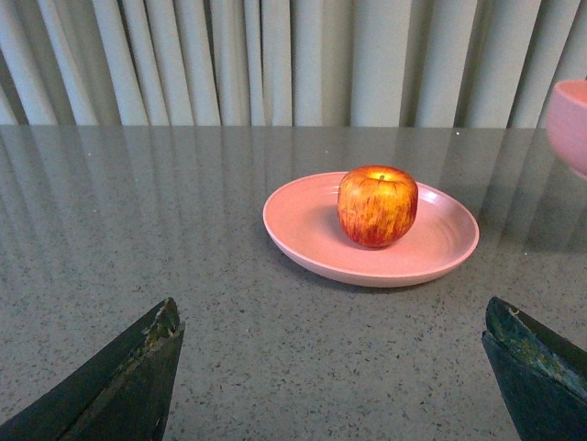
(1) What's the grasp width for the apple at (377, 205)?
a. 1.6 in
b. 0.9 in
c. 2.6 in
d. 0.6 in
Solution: c. 2.6 in
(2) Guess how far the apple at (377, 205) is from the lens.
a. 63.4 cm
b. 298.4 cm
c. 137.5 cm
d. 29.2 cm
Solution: d. 29.2 cm
